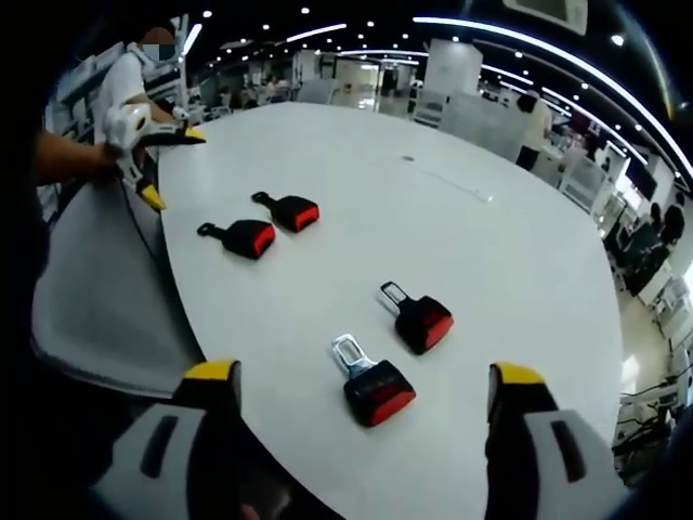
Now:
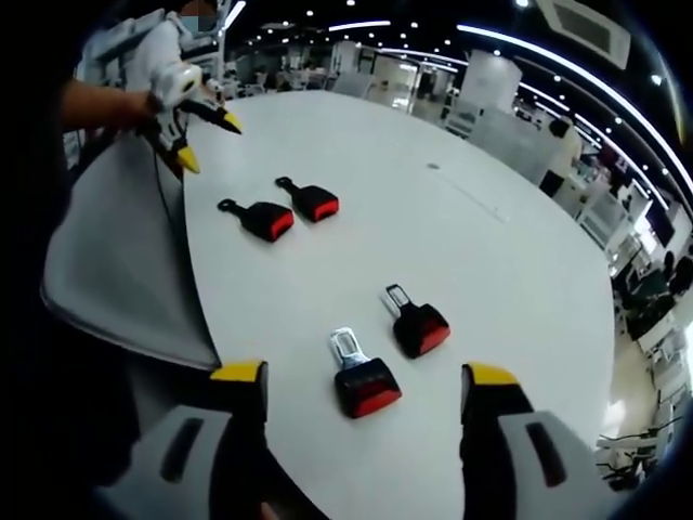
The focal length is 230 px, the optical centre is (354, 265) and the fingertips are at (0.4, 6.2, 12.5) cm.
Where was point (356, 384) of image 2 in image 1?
[367, 391]
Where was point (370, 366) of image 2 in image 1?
[379, 370]
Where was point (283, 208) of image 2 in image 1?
[263, 223]
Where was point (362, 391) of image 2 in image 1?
[374, 398]
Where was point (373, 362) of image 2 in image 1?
[380, 365]
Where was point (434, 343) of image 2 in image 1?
[439, 335]
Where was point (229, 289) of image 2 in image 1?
[219, 314]
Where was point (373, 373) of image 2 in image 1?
[382, 377]
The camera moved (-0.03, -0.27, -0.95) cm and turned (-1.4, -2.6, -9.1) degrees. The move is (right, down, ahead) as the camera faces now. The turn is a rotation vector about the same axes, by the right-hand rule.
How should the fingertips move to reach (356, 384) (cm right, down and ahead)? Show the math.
Same point in image 1: (367, 391)
Lens distortion: too large to triangulate
Depth ≈ 17.3 cm
Right of the camera ≈ 0.2 cm
Down from the camera ≈ 9.9 cm
From the fingertips = (right, down, depth) - fingertips = (0.2, 9.9, 17.3) - (0.4, 6.2, 12.5) = (-0.2, 3.7, 4.8) cm
Between the fingers? no
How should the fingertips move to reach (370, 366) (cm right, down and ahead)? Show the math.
Same point in image 1: (379, 370)
Lens distortion: small
Corrected for the turn = (379, 370) rotated by (1.4, 2.6, 9.1) degrees = (373, 367)
Disparity in x = 373 - 370 = 3 px, too small to triangulate
Depth ≈ 18.6 cm
Right of the camera ≈ 1.4 cm
Down from the camera ≈ 8.8 cm
From the fingertips = (right, down, depth) - fingertips = (1.4, 8.8, 18.6) - (0.4, 6.2, 12.5) = (1.0, 2.6, 6.1) cm
Between the fingers? no
